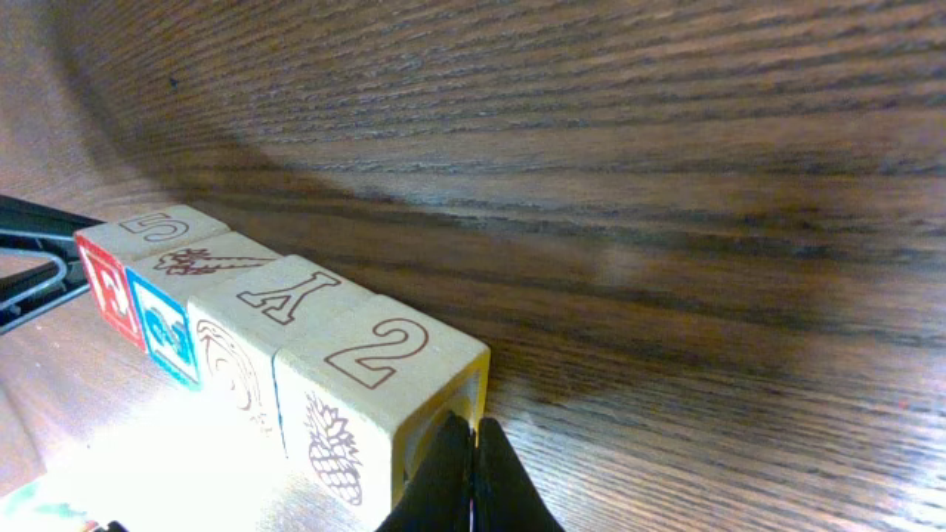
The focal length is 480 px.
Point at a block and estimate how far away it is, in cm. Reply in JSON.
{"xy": [386, 370], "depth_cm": 8.9}
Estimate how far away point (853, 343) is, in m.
0.061
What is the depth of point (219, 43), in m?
0.117
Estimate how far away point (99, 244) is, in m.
0.127
